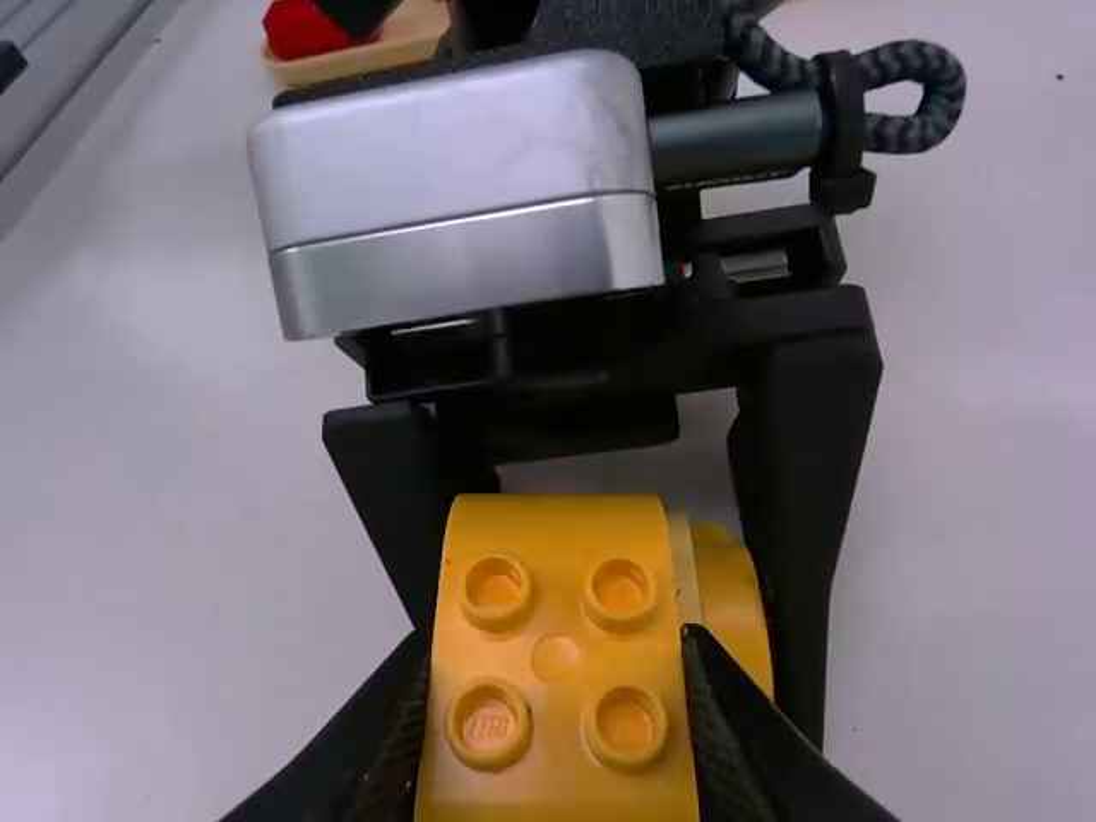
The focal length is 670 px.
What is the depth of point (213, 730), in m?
0.161
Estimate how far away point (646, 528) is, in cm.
9.5
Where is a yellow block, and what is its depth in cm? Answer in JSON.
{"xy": [557, 720], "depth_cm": 8.1}
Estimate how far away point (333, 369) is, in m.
0.234
